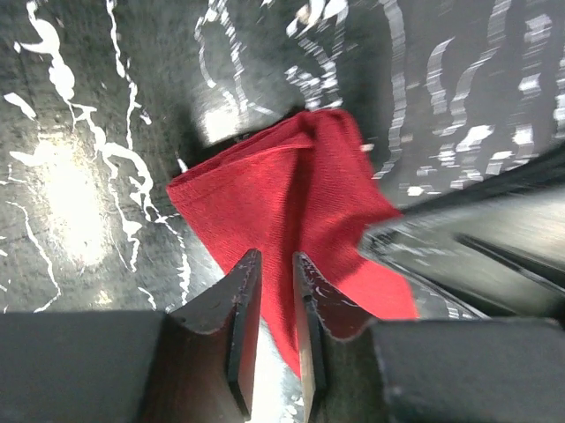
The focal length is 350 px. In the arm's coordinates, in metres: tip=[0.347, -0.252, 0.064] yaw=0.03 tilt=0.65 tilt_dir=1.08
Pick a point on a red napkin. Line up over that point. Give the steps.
Red napkin: pixel (293, 189)
Going straight down, the gripper lands at: (263, 240)
Gap right in the picture: about 0.016 m
Gap up in the picture: about 0.025 m
Picture right, in the arm's axes = (cos(yaw), sin(yaw)) = (cos(0.03), sin(0.03)) = (1.000, 0.030)
Picture up, in the arm's axes = (-sin(yaw), cos(yaw)) = (-0.030, 1.000)
Move = gap right * picture right + gap up * picture up = 0.016 * (1.000, 0.030) + 0.025 * (-0.030, 1.000) = (0.015, 0.025) m
Goal = tip + move = (0.347, -0.252) + (0.015, 0.025) = (0.362, -0.227) m
Length of the move = sqrt(0.015^2 + 0.025^2) = 0.029 m
Lined up already (within 0.02 m)? 0.029 >= 0.02, so no
